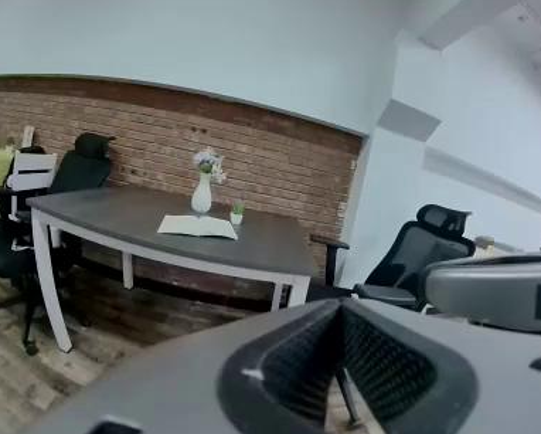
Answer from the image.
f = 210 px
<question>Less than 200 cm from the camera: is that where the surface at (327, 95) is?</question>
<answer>Yes</answer>
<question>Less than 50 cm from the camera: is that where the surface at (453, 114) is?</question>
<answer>No</answer>
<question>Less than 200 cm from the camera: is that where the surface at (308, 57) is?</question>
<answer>Yes</answer>
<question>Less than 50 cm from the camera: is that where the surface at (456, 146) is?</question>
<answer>No</answer>
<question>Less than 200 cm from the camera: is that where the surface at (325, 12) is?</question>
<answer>Yes</answer>
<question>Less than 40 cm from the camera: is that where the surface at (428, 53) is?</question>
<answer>No</answer>
